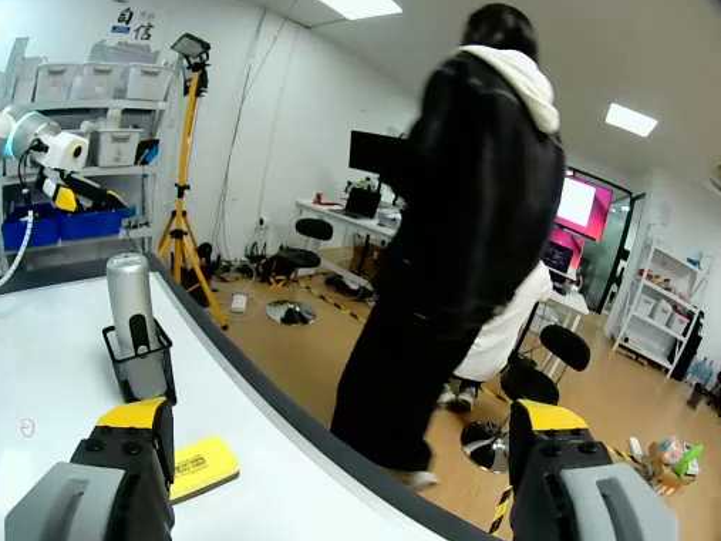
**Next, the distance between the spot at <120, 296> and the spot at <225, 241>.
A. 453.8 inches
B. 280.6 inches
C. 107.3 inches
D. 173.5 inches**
C

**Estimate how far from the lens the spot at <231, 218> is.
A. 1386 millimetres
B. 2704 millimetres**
B

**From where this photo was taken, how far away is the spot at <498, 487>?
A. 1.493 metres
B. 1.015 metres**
B

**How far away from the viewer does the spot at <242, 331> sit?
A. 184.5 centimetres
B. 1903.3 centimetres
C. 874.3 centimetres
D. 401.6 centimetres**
A

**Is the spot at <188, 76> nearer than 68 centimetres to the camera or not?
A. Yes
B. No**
B

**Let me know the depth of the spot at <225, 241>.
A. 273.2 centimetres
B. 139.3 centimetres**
A

